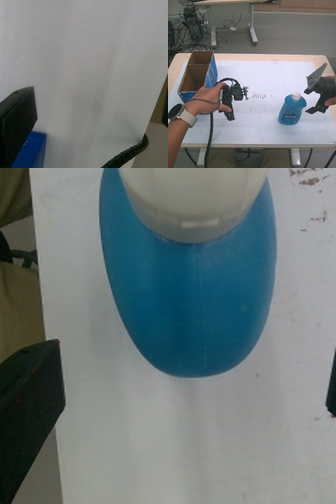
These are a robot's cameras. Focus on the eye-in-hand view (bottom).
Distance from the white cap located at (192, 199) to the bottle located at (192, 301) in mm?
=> 27 mm
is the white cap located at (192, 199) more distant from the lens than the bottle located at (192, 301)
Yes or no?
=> No
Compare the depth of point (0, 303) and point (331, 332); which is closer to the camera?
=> Point (331, 332)
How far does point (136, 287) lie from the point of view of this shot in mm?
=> 83 mm
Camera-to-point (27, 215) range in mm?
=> 475 mm
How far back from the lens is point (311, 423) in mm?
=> 237 mm
